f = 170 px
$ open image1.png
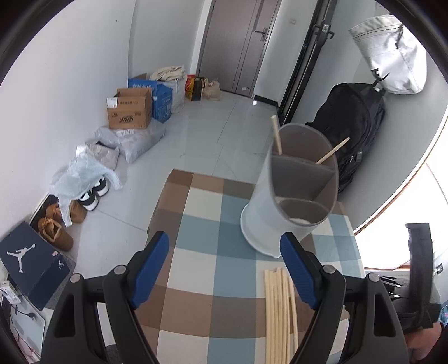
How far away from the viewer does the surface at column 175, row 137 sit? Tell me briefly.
Somewhere near 107.3cm.
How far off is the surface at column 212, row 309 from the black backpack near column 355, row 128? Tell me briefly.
About 49.2cm apart.
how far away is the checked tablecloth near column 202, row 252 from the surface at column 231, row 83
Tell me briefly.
roughly 222.3cm
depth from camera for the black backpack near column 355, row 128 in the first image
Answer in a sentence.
It's 32.7cm away.
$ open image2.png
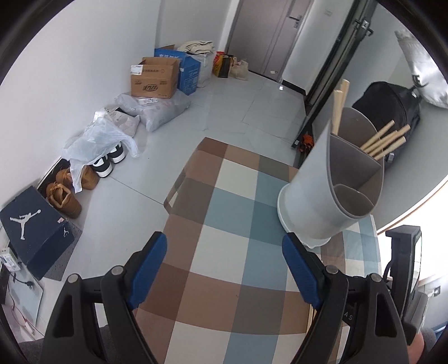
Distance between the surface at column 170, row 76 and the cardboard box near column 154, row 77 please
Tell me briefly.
8.9cm or so.
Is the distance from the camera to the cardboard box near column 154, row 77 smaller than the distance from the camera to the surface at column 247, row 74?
Yes
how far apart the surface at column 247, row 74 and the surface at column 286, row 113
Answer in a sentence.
My estimate is 69.3cm.
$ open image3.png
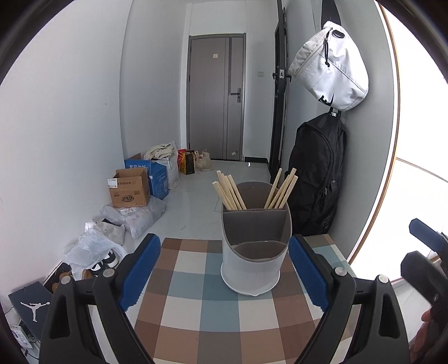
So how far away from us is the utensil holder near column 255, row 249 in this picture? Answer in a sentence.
Its depth is about 23.4cm.
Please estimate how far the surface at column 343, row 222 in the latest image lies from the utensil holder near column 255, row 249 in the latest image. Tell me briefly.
Approximately 40.0cm.
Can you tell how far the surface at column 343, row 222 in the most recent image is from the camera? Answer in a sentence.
That's 44.9cm.
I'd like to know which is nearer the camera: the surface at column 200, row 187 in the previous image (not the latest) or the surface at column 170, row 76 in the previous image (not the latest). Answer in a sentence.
It looks like the surface at column 200, row 187 in the previous image (not the latest) is nearer.
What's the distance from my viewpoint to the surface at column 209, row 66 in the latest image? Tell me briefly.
Somewhere near 184.9cm.
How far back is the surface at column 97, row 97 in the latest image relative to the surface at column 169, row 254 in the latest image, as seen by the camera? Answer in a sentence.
The surface at column 97, row 97 in the latest image is 36.6cm farther back.
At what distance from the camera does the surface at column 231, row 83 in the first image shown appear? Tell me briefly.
190.5cm, roughly.
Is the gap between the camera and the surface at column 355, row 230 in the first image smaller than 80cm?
Yes
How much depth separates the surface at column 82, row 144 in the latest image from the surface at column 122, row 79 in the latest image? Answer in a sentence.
That's about 21.9cm.
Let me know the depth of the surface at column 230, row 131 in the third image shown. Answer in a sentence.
It's 220.9cm away.
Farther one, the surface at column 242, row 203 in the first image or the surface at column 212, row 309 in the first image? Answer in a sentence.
The surface at column 242, row 203 in the first image is further.
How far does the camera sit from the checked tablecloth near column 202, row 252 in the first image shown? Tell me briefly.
Somewhere near 22.7cm.
